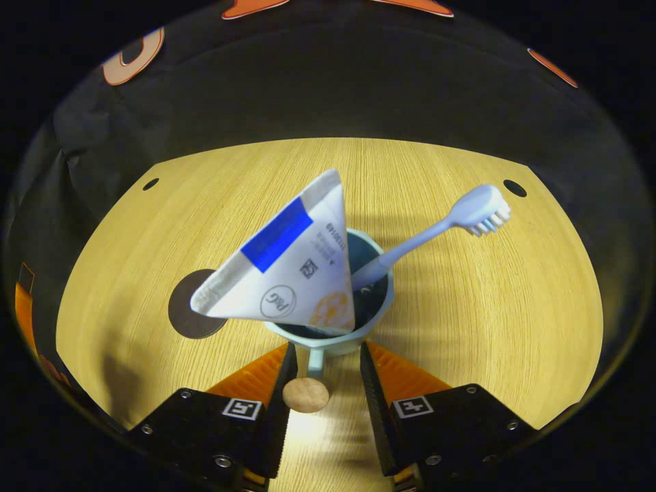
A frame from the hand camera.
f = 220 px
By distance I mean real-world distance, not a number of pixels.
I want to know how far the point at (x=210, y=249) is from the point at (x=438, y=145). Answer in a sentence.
Measured in 3D, the distance from the point at (x=210, y=249) to the point at (x=438, y=145) is 49.5 cm.
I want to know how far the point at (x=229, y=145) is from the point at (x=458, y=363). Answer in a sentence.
Measured in 3D, the distance from the point at (x=229, y=145) to the point at (x=458, y=363) is 66.7 cm.
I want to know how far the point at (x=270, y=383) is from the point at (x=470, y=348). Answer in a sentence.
Measured in 3D, the distance from the point at (x=270, y=383) to the point at (x=470, y=348) is 18.3 cm.
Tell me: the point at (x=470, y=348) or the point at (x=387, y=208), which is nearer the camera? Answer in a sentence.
Of the two, the point at (x=470, y=348) and the point at (x=387, y=208), the one nearest the camera is the point at (x=470, y=348).
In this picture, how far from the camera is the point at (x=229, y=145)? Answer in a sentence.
From where the picture was taken, the point at (x=229, y=145) is about 48.5 cm away.
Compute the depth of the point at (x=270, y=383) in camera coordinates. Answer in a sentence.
Judging by eye, the point at (x=270, y=383) is 8.2 cm from the camera.
